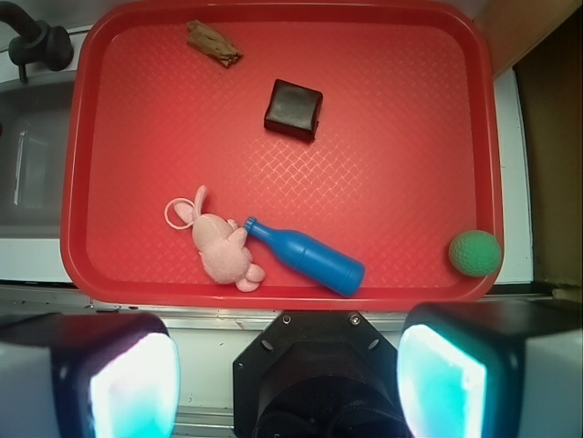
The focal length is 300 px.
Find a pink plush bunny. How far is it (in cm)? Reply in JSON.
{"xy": [220, 245], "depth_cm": 27.0}
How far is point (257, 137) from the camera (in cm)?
29.7
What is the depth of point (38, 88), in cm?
32.4
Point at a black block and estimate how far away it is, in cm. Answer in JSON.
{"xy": [294, 109], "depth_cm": 28.2}
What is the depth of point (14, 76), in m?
0.326
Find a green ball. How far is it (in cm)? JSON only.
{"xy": [475, 253], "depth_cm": 25.5}
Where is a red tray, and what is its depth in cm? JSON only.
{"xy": [411, 163], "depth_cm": 29.1}
